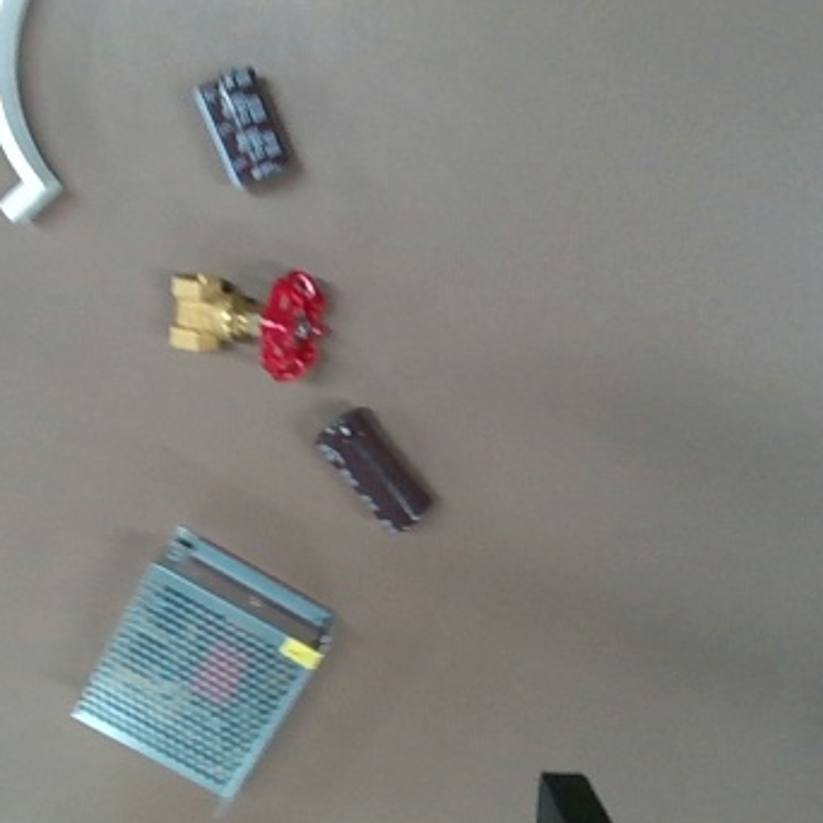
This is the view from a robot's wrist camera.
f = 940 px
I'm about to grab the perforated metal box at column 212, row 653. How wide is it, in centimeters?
9.9
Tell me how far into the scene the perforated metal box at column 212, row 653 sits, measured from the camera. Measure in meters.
0.493
